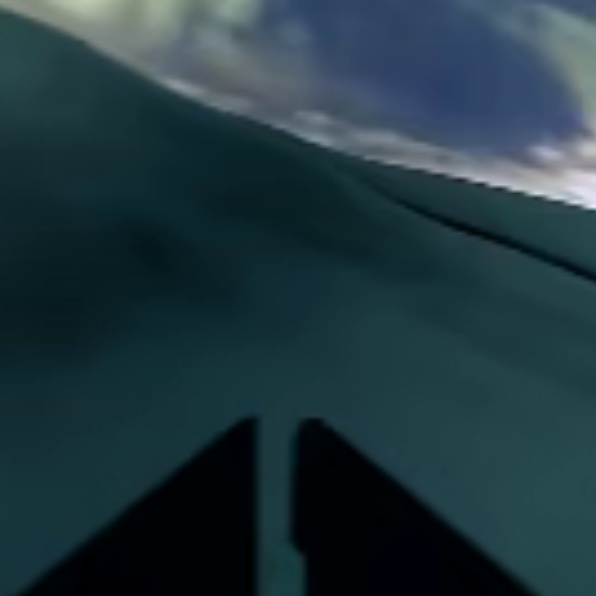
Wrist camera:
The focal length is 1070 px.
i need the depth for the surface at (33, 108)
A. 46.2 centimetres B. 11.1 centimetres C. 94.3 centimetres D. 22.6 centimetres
D
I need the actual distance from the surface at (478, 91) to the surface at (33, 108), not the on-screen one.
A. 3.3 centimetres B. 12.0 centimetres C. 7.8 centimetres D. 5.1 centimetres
B
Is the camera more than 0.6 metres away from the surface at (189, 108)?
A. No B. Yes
A
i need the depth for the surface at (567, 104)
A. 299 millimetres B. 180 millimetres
A
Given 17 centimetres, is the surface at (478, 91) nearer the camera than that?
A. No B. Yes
A
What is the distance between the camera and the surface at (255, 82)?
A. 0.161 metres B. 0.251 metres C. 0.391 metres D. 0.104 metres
B
